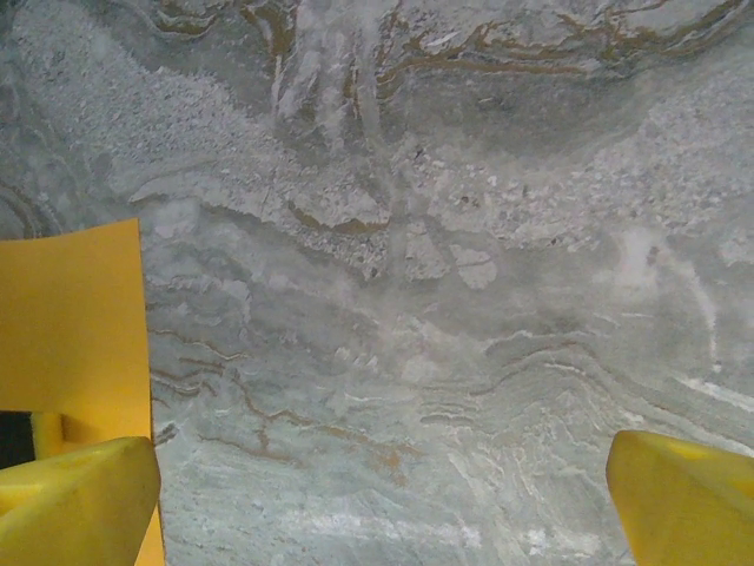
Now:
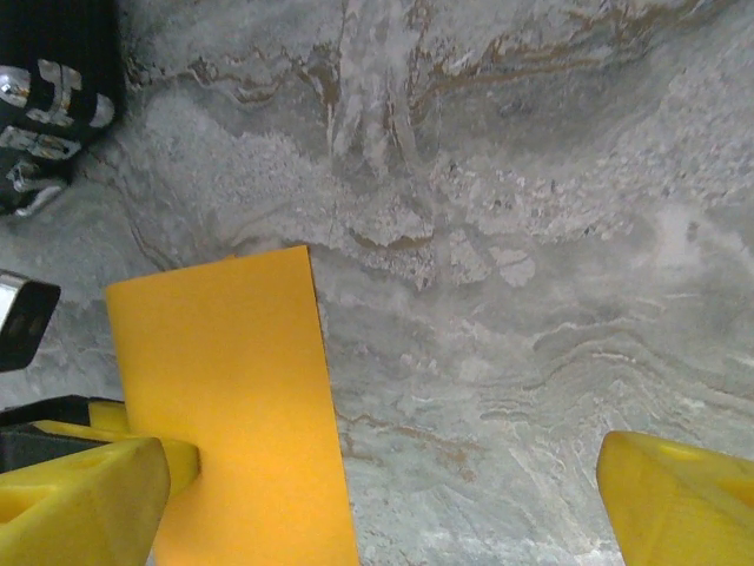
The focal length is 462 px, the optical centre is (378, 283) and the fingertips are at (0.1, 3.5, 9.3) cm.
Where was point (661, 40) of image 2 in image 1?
[647, 65]
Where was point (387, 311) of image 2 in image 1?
[324, 299]
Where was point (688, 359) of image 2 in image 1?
[634, 375]
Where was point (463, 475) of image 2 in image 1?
[395, 480]
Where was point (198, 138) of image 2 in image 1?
[93, 61]
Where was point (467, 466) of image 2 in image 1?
[399, 470]
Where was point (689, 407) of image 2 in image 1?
[629, 420]
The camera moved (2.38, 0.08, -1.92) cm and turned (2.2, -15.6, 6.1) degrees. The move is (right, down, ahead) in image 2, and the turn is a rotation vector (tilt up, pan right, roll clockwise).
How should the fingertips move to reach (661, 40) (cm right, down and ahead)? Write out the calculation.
Same point in image 1: (647, 65)
Lens distortion: small
With the camera's turn undone = (647, 65) rotated by (-2.2, 15.6, -6.1) degrees = (812, 0)
Shift in x = 812 − 661 = 151 px
Pixels from centre = 812 − 378 = 434 px
Depth = (focal length × move right − pixels from centre × move ahead) / shift = (462 × 2.38 − 434 × (-1.92)) / 151 = (1099.56 − (-833.28)) / 151 = 1932.84 / 151 = 12.8 cm
Right of the camera ≈ 8.0 cm
Down from the camera ≈ -6.8 cm
Offset = (right, down, depth) − fingertips = (8.0, -6.8, 12.8) − (0.1, 3.5, 9.3) = (7.9, -10.3, 3.5) cm
Between the fingers? no
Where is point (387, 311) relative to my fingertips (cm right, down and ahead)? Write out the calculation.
Same point in image 1: (324, 299)
Lens distortion: small
With the camera's turn undone = (324, 299) rotated by (-2.2, 15.6, -6.1) degrees = (453, 316)
Shift in x = 453 − 387 = 66 px
Pixels from centre = 453 − 378 = 75 px
Depth = (focal length × move right − pixels from centre × move ahead) / shift = (462 × 2.38 − 75 × (-1.92)) / 66 = (1099.56 − (-144)) / 66 = 1243.56 / 66 = 18.8 cm
Right of the camera = (x − centre x) × depth / focal length = (387 − 378) × 18.8 / 462 = 0.4 cm
Down from the camera = (y − centre y) × depth / focal length = (311 − 283) × 18.8 / 462 = 1.1 cm
Offset = (right, down, depth) − fingertips = (0.4, 1.1, 18.8) − (0.1, 3.5, 9.3) = (0.3, -2.4, 9.5) cm
Between the fingers? no
